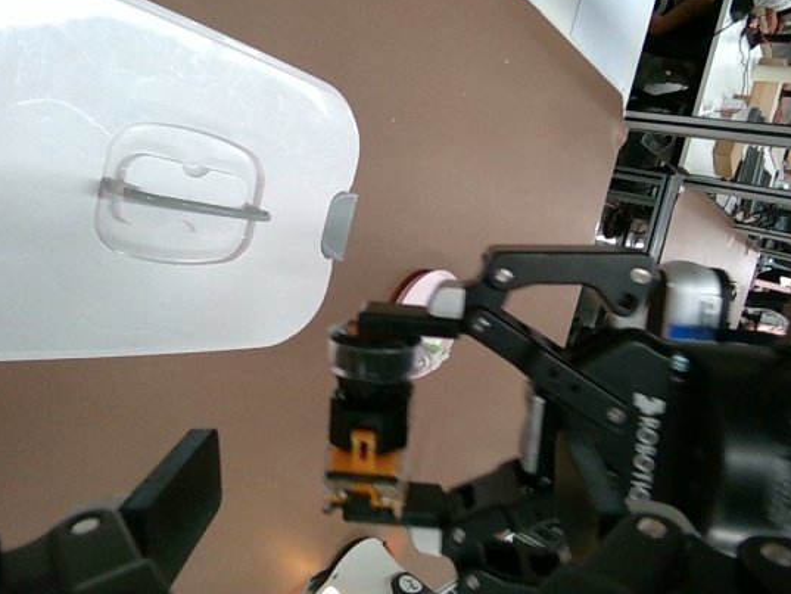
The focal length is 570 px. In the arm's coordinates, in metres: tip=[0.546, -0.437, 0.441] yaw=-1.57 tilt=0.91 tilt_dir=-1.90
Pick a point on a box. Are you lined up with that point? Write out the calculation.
Box: pixel (36, 255)
Where the gripper would land, going straight down: (28, 252)
Gap right in the image: about 0.004 m
Gap up in the image: about -0.004 m
Image right, in the arm's axes = (cos(yaw), sin(yaw)) = (cos(-1.57), sin(-1.57)) = (0.001, -1.000)
Image up, in the arm's axes = (-sin(yaw), cos(yaw)) = (1.000, 0.001)
Move = gap right * image right + gap up * image up = 0.004 * (0.001, -1.000) + (-0.004) * (1.000, 0.001) = (-0.004, -0.004) m
Goal = tip + move = (0.546, -0.437) + (-0.004, -0.004) = (0.542, -0.441) m
Length of the move = sqrt((-0.004)^2 + (-0.004)^2) = 0.006 m
Lined up (within 0.02 m)? 0.006 < 0.02, so yes
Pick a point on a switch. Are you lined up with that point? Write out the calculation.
Switch: pixel (370, 425)
Where the gripper would land, going straight down: (28, 252)
Gap right in the image: about 0.022 m
Gap up in the image: about -0.014 m
Image right, in the arm's axes = (cos(yaw), sin(yaw)) = (cos(-1.57), sin(-1.57)) = (0.001, -1.000)
Image up, in the arm's axes = (-sin(yaw), cos(yaw)) = (1.000, 0.001)
Move = gap right * image right + gap up * image up = 0.022 * (0.001, -1.000) + (-0.014) * (1.000, 0.001) = (-0.014, -0.022) m
Goal = tip + move = (0.546, -0.437) + (-0.014, -0.022) = (0.532, -0.459) m
Length of the move = sqrt((-0.014)^2 + (-0.022)^2) = 0.026 m
Lined up (within 0.02 m)? 0.026 >= 0.02, so no
